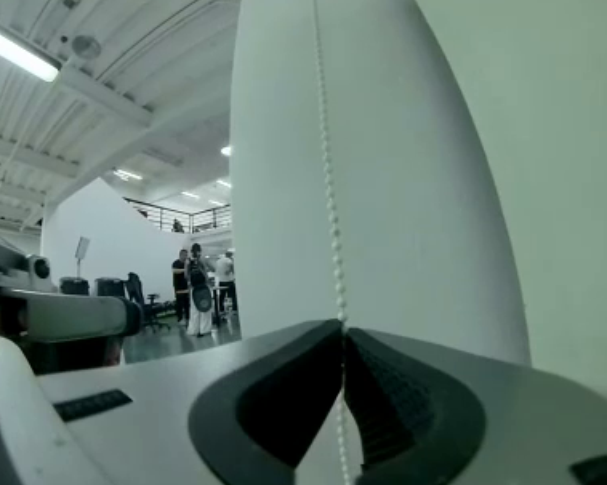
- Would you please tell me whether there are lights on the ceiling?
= Yes, there are lit lights on the ceiling.
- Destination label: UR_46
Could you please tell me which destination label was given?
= The destination label given is UR_46.
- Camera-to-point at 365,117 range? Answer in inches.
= 7.1
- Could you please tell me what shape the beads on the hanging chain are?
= Small and round
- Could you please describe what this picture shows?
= A dark two-fingered gripper is closed around a hanging white beaded chain in front of a pale surface, with people standing in a large white room in the background.
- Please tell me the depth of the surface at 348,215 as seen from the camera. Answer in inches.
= 7.3
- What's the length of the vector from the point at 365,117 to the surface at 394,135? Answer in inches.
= 1.2
